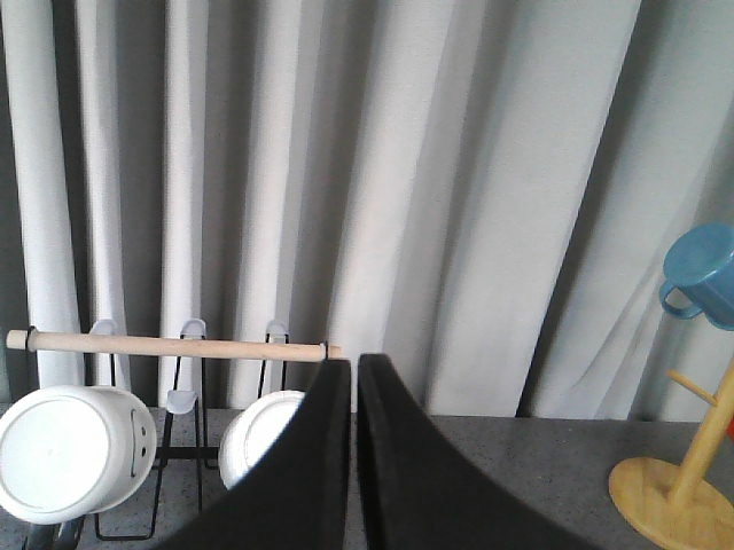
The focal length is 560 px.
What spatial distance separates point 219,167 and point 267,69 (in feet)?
0.373

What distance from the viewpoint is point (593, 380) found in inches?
27.34

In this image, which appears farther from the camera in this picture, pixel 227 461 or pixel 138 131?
pixel 138 131

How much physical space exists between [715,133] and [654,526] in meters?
0.390

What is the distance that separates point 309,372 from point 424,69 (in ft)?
1.162

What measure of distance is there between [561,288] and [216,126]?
424 millimetres

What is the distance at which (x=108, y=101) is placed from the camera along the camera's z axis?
48.1 centimetres

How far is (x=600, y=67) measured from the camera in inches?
20.25

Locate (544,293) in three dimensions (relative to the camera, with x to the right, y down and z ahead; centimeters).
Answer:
(19.3, 4.8, 61.8)

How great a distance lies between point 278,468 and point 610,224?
1.996 ft

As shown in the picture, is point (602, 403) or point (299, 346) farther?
point (602, 403)

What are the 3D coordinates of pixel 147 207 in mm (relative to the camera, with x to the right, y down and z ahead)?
(-218, -41, 559)

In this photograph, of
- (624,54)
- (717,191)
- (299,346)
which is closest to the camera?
(299,346)

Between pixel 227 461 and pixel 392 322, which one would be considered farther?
pixel 392 322

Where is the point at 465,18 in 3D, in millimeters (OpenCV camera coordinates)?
(91, -217, 531)

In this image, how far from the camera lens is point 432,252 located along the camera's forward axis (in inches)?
25.15

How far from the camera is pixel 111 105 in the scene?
0.485m

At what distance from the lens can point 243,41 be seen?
504mm

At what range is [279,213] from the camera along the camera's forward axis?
0.538 m

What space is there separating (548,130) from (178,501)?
0.488 meters

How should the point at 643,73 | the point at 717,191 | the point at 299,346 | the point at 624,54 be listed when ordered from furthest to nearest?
the point at 717,191
the point at 643,73
the point at 624,54
the point at 299,346

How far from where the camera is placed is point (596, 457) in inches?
25.47

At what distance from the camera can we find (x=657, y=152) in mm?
577
